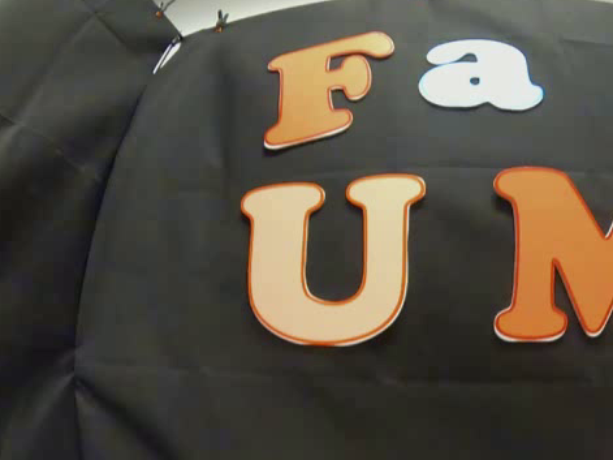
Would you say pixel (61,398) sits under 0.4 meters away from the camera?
No.
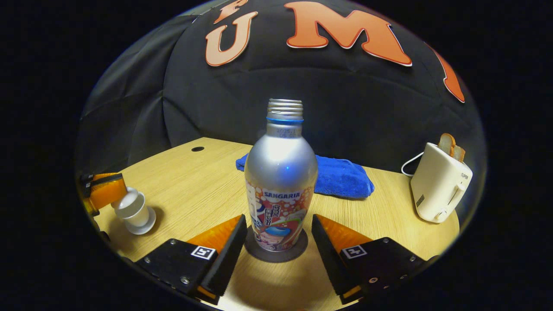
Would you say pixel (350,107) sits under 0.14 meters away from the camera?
No.
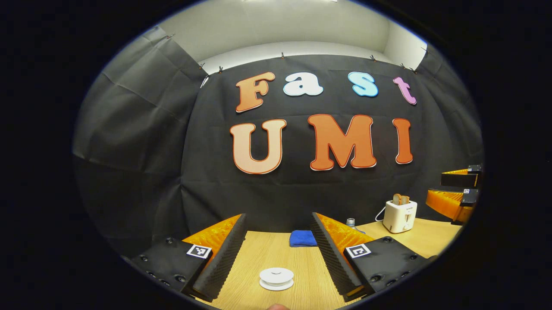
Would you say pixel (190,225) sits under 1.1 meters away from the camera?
Yes.
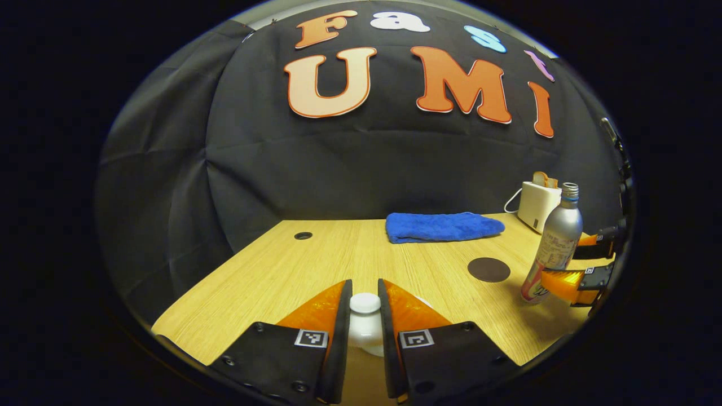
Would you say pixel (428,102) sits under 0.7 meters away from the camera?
Yes.
